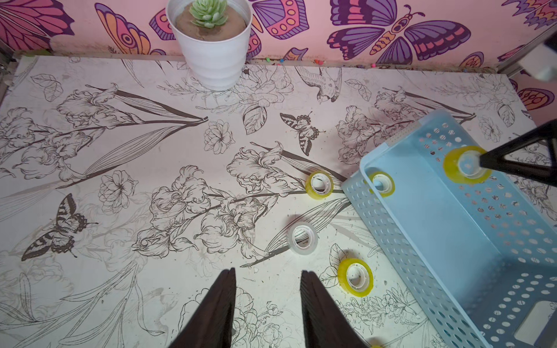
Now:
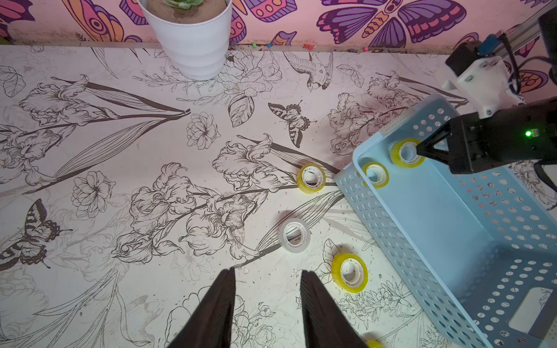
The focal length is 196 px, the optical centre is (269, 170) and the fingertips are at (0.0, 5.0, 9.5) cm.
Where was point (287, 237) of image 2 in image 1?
[295, 240]
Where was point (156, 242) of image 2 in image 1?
[172, 238]
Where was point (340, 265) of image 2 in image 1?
[346, 269]
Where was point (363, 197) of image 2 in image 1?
[369, 203]
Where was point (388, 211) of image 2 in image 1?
[393, 218]
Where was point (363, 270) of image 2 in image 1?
[369, 276]
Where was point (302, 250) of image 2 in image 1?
[310, 253]
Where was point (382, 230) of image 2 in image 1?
[388, 236]
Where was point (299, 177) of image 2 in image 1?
[308, 183]
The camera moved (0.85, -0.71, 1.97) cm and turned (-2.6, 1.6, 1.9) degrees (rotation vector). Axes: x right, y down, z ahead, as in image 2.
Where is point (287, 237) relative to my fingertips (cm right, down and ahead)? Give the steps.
Same point in image 1: (295, 240)
Lens distortion: small
Without the rotation = (295, 240) rotated by (2.6, -1.6, -1.9) degrees = (291, 229)
Disparity in y = 229 - 237 = -8 px, too small to triangulate
Depth ≈ 30.1 cm
Right of the camera ≈ 2.7 cm
Down from the camera ≈ 9.7 cm
From the fingertips = (right, down, depth) - fingertips = (2.7, 9.7, 30.1) - (0.0, 5.0, 9.5) = (2.7, 4.7, 20.6) cm
If I closed now, would that point be between the fingertips? no
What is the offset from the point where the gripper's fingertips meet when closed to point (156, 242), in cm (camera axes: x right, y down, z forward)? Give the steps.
Same point in image 1: (172, 238)
Lens distortion: small
Without the rotation = (172, 238) rotated by (2.6, -1.6, -1.9) degrees = (169, 232)
Disparity in x = 169 - 156 = 13 px
Pixels from centre = 169 - 269 = -100 px
Depth = (focal length × move right - pixels from centre × move ahead) / disparity = (196 × 0.85 - (-100) × 1.97) / 13 = (166.6 - (-197)) / 13 = 363.6 / 13 = 28.0 cm
Right of the camera ≈ -16.2 cm
Down from the camera ≈ 9.7 cm
From the fingertips = (right, down, depth) - fingertips = (-16.2, 9.7, 28.0) - (0.0, 5.0, 9.5) = (-16.2, 4.7, 18.5) cm
If I closed now, would that point be between the fingertips? no
